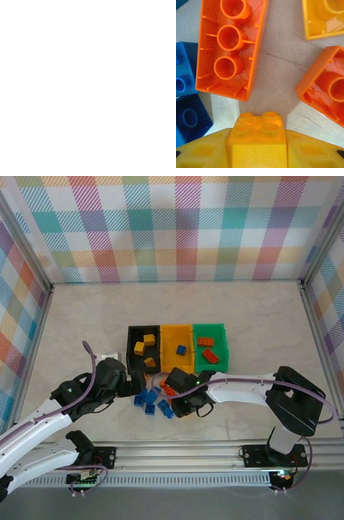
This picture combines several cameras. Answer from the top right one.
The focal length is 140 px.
Prompt: Depth of pixel column 176, row 65 from the viewer?
Response: 7.7 cm.

Prompt: How far does the yellow brick at pixel column 256, row 134 sit from pixel column 310, row 107?
Response: 4.4 cm.

Prompt: Which lies at the greater depth: pixel column 310, row 107 or the yellow brick at pixel column 256, row 134?
Response: Pixel column 310, row 107.

Prompt: Estimate the real-world distance between pixel column 284, row 60 and pixel column 253, row 151.
Response: 5.7 cm.

Prompt: How far into the scene is pixel column 284, row 60, counting from the camera?
Response: 9.0 cm.

Prompt: What distance is pixel column 218, row 21 from the camera at?
Response: 8.3 cm.

Prompt: Of the two, pixel column 177, row 39 and pixel column 253, row 151, which one is farther back?
Response: Pixel column 177, row 39.

Prompt: From where this photo was taken, how far away is pixel column 287, row 90?
Response: 9.5 cm.

